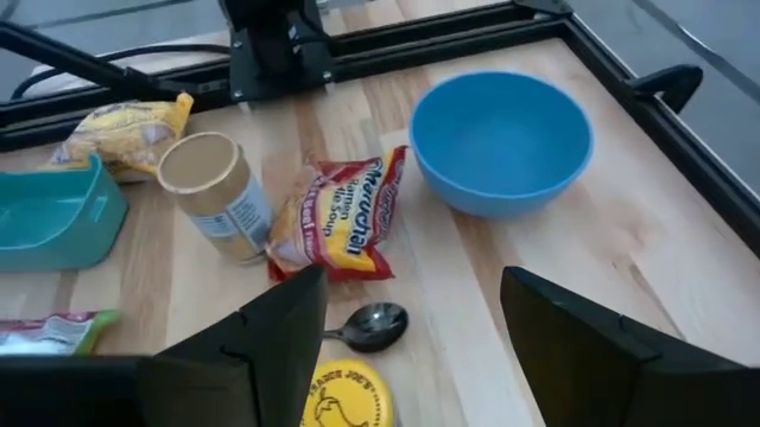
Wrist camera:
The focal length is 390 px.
Q: Would an arrow drawn from the gripper pointing away from the beef flavor ramen packet at pixel <330, 227> aim to the right or left?
A: right
Q: In a camera frame with z pointing forward, is the z-offset from the yellow lid to the beef flavor ramen packet at pixel <330, 227> positive or negative?
A: positive
Q: A laser rangefinder at the camera fires one pulse that strikes both the yellow lid and the beef flavor ramen packet at pixel <330, 227>. Does the reflection off the yellow lid come back earlier?
A: yes
